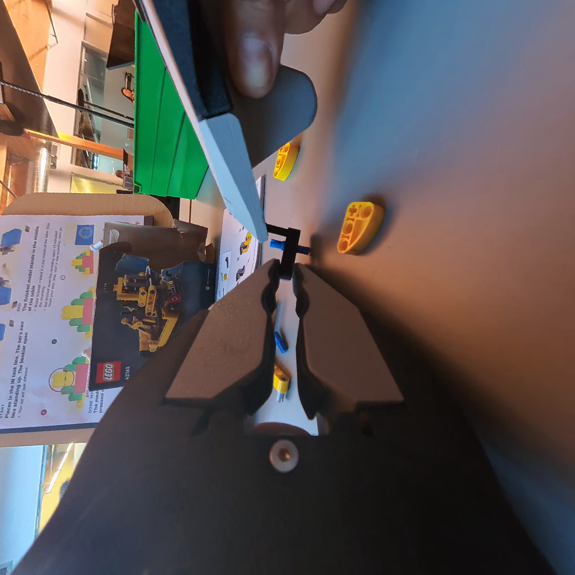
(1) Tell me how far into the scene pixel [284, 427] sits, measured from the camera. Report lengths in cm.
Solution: Approx. 15.2 cm.
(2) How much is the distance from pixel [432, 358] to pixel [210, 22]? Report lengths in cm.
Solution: Approx. 14.6 cm.
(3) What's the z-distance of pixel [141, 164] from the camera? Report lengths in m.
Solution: Approx. 0.365 m.
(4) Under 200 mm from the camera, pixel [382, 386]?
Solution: Yes.
